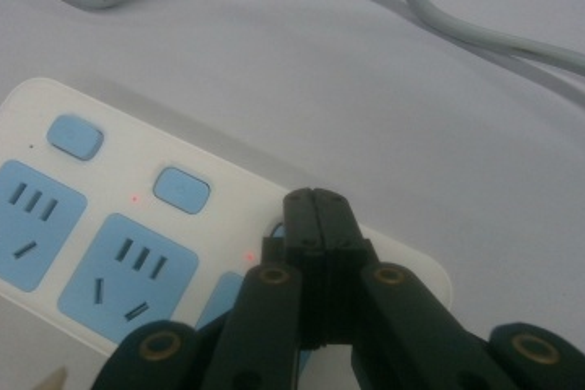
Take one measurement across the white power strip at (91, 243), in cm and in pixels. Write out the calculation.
Real span ≈ 6.9 cm
Edge pixels: (53, 323), (148, 126)
Span in the image = sqrt((148 - 53)^2 + (323 - 126)^2) = 219 px
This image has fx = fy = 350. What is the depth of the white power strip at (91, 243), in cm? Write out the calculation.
Distance from the camera = focal length * real span / span in the image = 350 * 6.9 / 219 = 11.0 cm
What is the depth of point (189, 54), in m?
0.161
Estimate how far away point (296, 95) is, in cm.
15.5
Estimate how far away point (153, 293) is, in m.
0.108
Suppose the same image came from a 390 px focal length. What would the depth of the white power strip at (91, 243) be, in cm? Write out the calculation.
Distance from the camera = focal length * real span / span in the image = 390 * 6.9 / 219 = 12.3 cm
